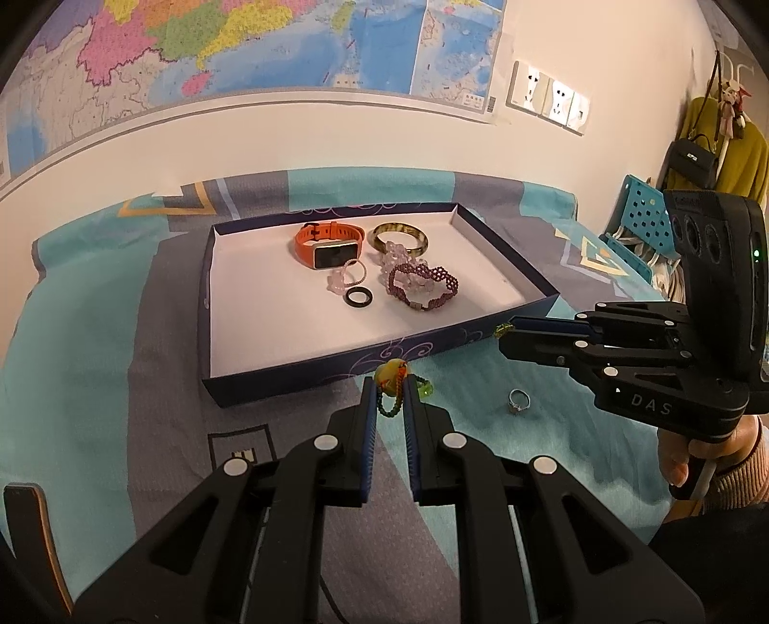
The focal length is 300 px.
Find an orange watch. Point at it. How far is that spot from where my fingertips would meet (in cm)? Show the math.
Where the fingertips would meet: at (386, 386), depth ≈ 13.1 cm
Orange watch: at (329, 233), depth ≈ 30.0 cm
Ahead = object depth − fingertip depth = 30.0 − 13.1 = 16.9 cm
Right of the fingertips ≈ -6.0 cm
Down from the fingertips ≈ -11.5 cm
Distance = √(ahead² + right² + down²) = √(16.9² + (-6.0)² + (-11.5)²) = 21.3 cm
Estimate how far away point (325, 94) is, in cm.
28.8
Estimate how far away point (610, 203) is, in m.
0.669
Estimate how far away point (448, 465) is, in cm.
7.2
